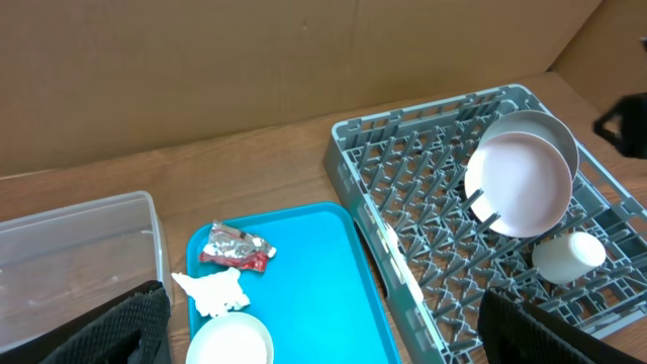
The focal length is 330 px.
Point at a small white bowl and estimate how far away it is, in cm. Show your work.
Position in the image: (230, 342)
Endpoints: (193, 338), (271, 338)
Size in pixels = 271 − 193 = 78 px
Physical size ≈ 11.3 cm
Depth = focal length × physical size ÷ size in pixels = 330 × 11.3 ÷ 78 = 47.8 cm
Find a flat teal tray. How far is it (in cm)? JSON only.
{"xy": [304, 264], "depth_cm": 58.7}
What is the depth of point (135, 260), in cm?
56.5
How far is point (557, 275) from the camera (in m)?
0.548
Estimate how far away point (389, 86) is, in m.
0.785
